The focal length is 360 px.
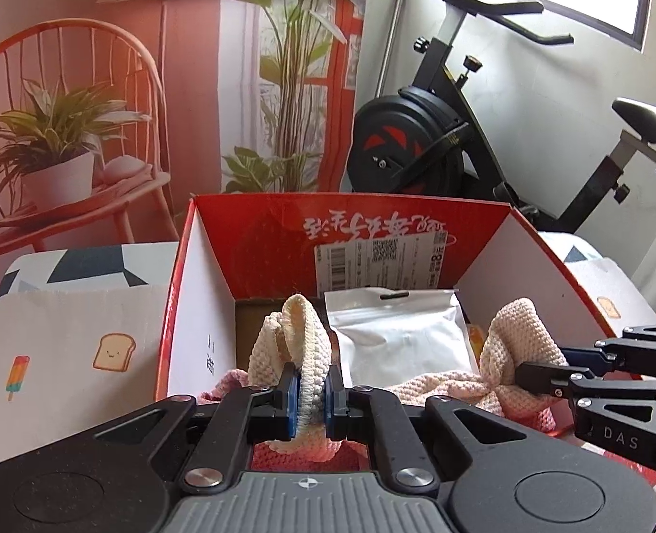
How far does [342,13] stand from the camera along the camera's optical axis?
2.269 feet

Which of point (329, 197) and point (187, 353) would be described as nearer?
point (187, 353)

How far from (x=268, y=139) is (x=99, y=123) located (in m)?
0.386

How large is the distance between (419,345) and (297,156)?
0.716m

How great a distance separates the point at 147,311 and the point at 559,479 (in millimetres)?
375

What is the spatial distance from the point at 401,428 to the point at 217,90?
0.717 metres

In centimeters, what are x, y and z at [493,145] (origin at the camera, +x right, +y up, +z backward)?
(61.3, 45.3, -116.9)

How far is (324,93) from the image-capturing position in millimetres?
806

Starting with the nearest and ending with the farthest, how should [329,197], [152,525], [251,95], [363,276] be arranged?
[152,525] → [329,197] → [363,276] → [251,95]

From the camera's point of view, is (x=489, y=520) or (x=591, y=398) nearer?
(x=489, y=520)

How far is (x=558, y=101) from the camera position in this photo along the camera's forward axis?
90.1cm

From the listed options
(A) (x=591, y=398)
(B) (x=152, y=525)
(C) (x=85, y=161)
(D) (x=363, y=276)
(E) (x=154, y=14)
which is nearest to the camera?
(B) (x=152, y=525)

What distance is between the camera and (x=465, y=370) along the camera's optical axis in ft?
0.796

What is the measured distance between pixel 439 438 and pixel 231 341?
0.795 feet

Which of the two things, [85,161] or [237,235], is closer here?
[237,235]

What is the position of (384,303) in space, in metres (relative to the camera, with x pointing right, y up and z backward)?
(0.045, -0.029, -0.278)

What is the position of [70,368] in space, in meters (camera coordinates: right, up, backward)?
(-0.249, -0.096, -0.270)

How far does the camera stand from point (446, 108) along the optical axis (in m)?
0.966

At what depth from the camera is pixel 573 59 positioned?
0.794 metres

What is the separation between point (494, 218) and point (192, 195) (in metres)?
0.623

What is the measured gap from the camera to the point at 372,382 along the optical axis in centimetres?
23.9

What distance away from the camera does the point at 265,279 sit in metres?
0.334

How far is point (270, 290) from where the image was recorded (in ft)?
1.125
